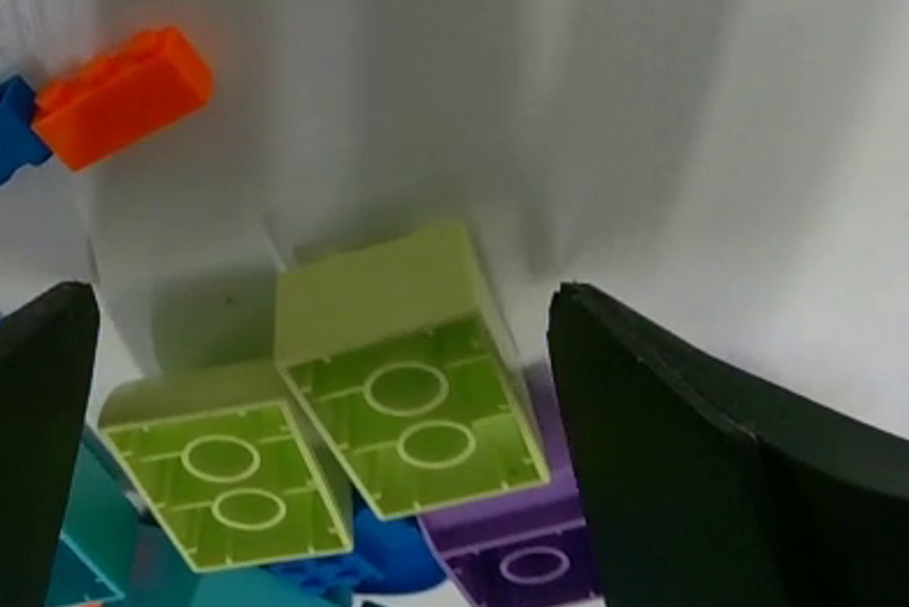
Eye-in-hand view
**If you cut the photo vertically between the lime brick seen at (x=212, y=447) and the purple brick seen at (x=517, y=552), would the purple brick seen at (x=517, y=552) be on the left-hand piece? Answer in JSON.**
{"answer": "no"}

**Suppose the planner mirrors the frame horizontally. Which side, left or right, holds the lime brick seen at (x=212, y=447)? Answer in JSON.**
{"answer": "right"}

